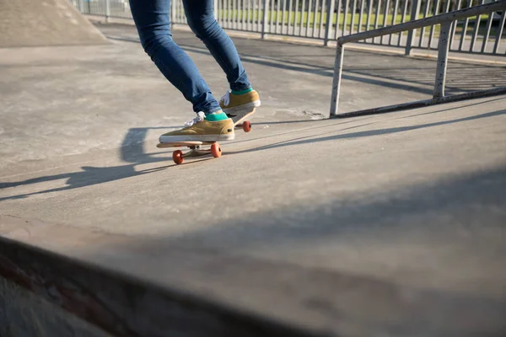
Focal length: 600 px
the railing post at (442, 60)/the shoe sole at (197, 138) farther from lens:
The railing post.
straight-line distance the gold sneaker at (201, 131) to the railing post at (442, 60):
1.38 m.
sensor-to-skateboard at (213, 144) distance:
2.24 m.
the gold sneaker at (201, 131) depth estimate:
2.17 m.
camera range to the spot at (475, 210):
1.29 m.
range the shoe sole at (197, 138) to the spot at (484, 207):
1.15 m.
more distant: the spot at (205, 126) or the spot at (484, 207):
The spot at (205, 126).
